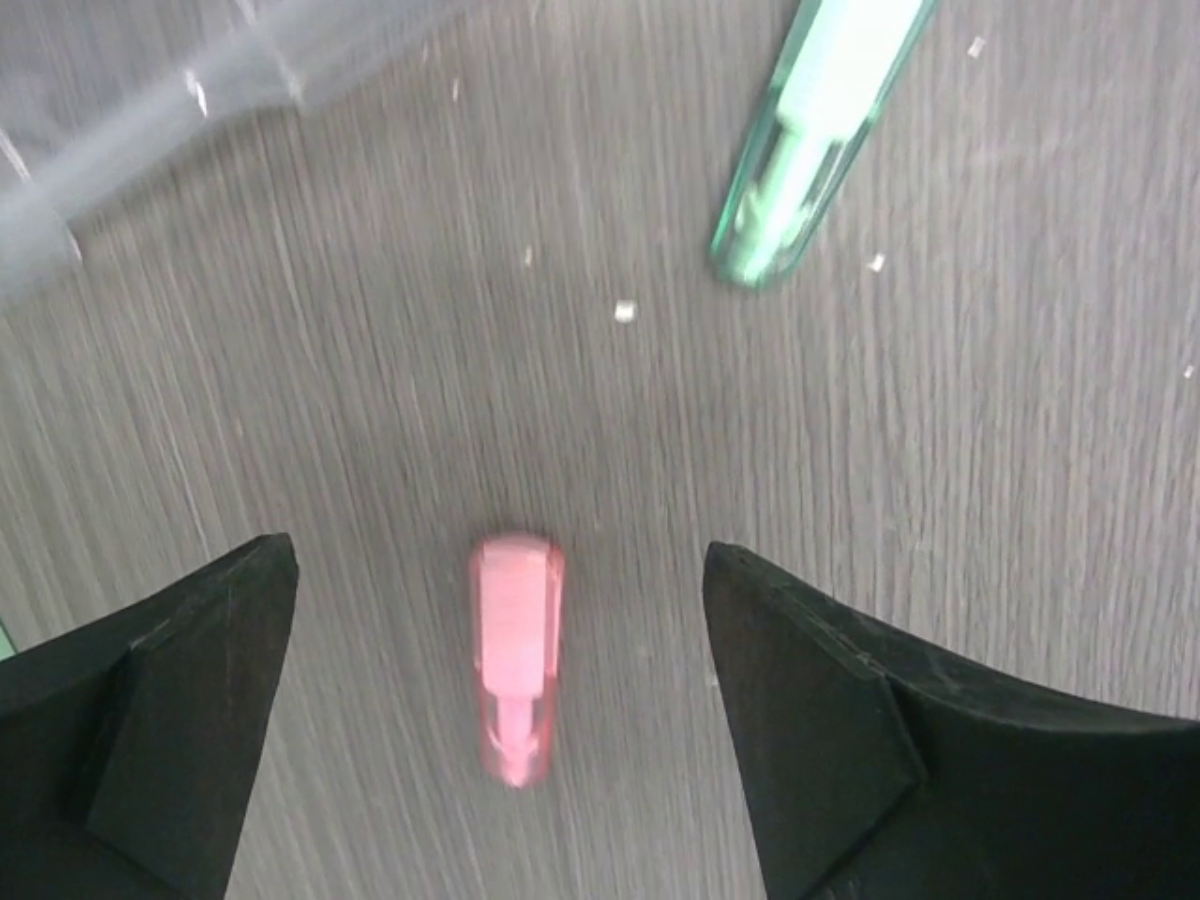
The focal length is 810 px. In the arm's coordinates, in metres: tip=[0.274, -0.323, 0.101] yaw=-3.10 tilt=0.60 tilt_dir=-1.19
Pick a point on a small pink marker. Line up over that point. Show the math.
Small pink marker: at (518, 563)
Where the gripper would land: (563, 427)
Offset right in the picture ≈ -0.011 m
Offset up in the picture ≈ -0.038 m
Picture right, in the arm's axes = (cos(yaw), sin(yaw)) = (cos(-3.10), sin(-3.10)) = (-0.999, -0.042)
Picture up, in the arm's axes = (-sin(yaw), cos(yaw)) = (0.042, -0.999)
Move = offset right * picture right + offset up * picture up = -0.011 * (-0.999, -0.042) + (-0.038) * (0.042, -0.999) = (0.009, 0.038) m
New position = tip + move = (0.274, -0.323) + (0.009, 0.038) = (0.283, -0.285) m
Distance to move = sqrt(0.009^2 + 0.038^2) = 0.039 m
Lined up to begin with (within 0.02 m)? 0.039 >= 0.02, so no
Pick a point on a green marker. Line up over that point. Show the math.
Green marker: at (850, 42)
Where the gripper would land: (563, 427)
Offset right in the picture ≈ 0.062 m
Offset up in the picture ≈ 0.095 m
Picture right, in the arm's axes = (cos(yaw), sin(yaw)) = (cos(-3.10), sin(-3.10)) = (-0.999, -0.042)
Picture up, in the arm's axes = (-sin(yaw), cos(yaw)) = (0.042, -0.999)
Move = offset right * picture right + offset up * picture up = 0.062 * (-0.999, -0.042) + 0.095 * (0.042, -0.999) = (-0.058, -0.098) m
New position = tip + move = (0.274, -0.323) + (-0.058, -0.098) = (0.216, -0.421) m
Distance to move = sqrt((-0.058)^2 + (-0.098)^2) = 0.114 m
Lined up to begin with (within 0.02 m)? 0.114 >= 0.02, so no
